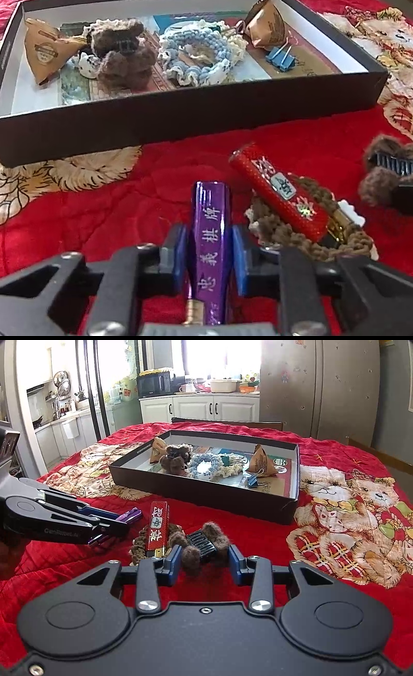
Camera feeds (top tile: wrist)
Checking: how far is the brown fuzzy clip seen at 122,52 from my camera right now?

0.242 meters

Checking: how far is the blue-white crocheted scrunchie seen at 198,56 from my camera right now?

0.281 meters

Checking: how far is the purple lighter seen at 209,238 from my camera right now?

0.150 meters

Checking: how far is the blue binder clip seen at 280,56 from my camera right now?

0.308 meters

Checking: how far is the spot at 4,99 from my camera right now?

0.226 meters

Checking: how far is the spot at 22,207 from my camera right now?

0.185 meters

